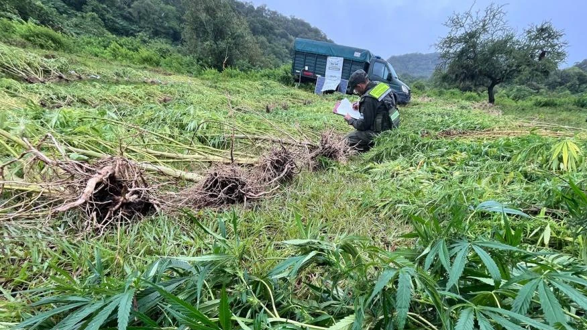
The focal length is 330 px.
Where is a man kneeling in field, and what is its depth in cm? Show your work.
Position in the image: (370, 111)
Endpoints: (365, 72), (367, 149)
Size in pixels = sqrt((367 - 365)^2 + (149 - 72)^2) = 77 px
Physical size ≈ 113.5 cm
Distance = focal length * physical size / size in pixels = 330 * 113.5 / 77 = 486.4 cm
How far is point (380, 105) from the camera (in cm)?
467.0
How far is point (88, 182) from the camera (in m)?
2.672
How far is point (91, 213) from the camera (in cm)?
266.4
